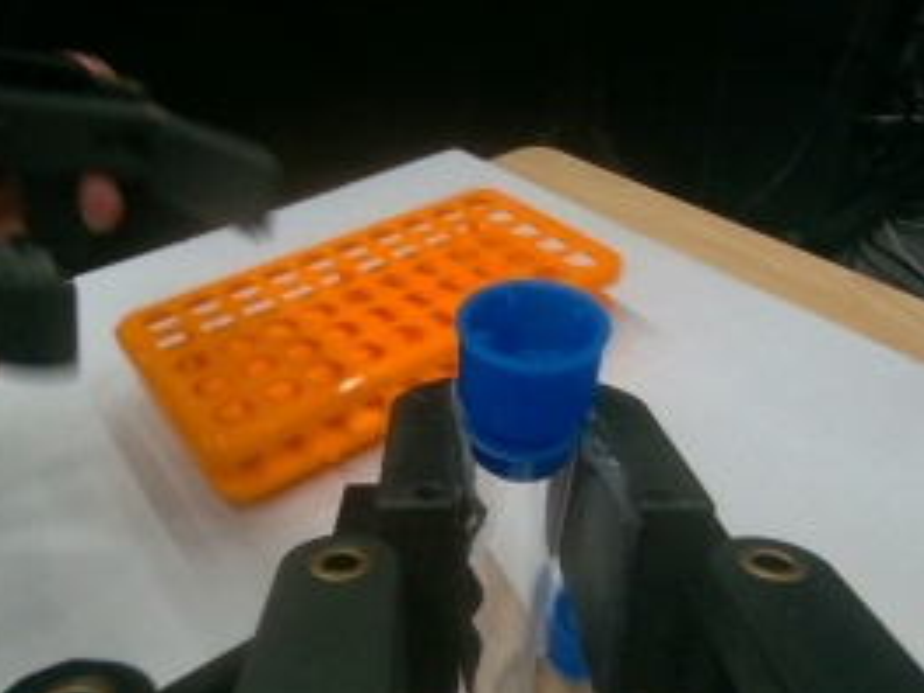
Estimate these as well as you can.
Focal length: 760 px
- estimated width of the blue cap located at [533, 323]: 13 mm
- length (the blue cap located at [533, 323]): 20 mm
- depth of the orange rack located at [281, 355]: 353 mm
